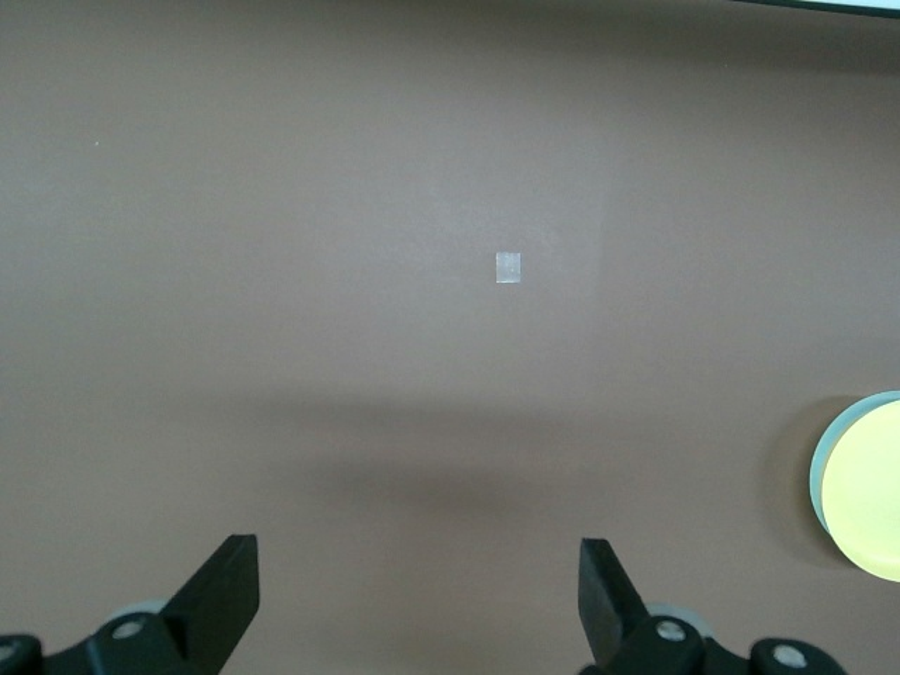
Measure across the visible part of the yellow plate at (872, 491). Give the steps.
Actual span ≈ 15.3 cm
Edge pixels: (860, 418), (860, 567)
Span in pixels = 567 - 418 = 149 px
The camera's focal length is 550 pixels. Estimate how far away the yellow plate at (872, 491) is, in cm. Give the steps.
Distance from the camera = focal length * actual span / span in pixels = 550 * 15.3 / 149 = 56.5 cm
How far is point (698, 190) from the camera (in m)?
0.540
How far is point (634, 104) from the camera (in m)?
0.534
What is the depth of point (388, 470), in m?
0.557
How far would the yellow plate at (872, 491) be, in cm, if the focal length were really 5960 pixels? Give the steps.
Distance from the camera = focal length * actual span / span in pixels = 5960 * 15.3 / 149 = 612.0 cm
